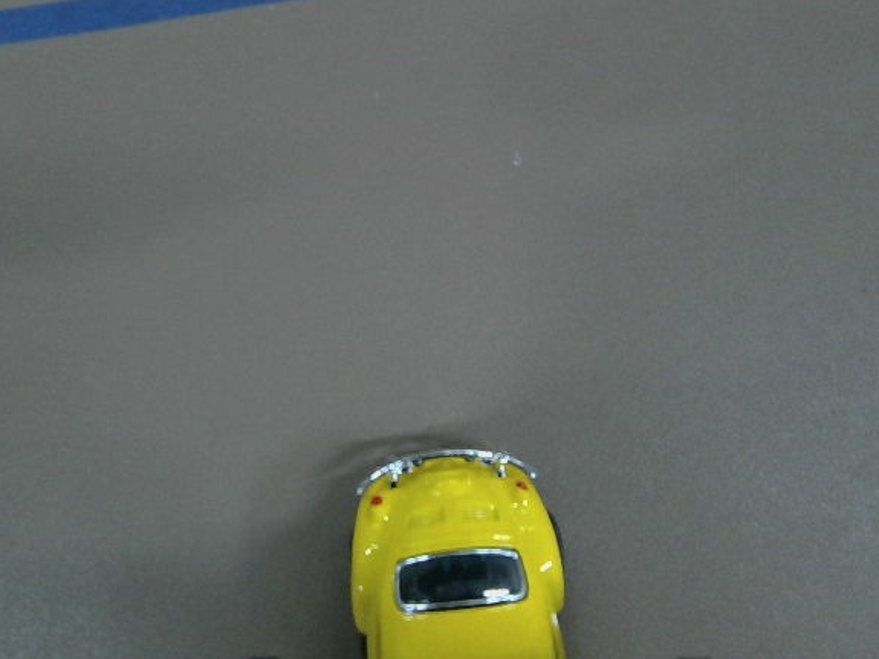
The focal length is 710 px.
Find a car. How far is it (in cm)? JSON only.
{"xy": [459, 575], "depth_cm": 14.2}
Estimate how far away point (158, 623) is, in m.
0.180
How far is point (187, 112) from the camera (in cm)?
20.0
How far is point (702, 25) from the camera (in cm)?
20.3
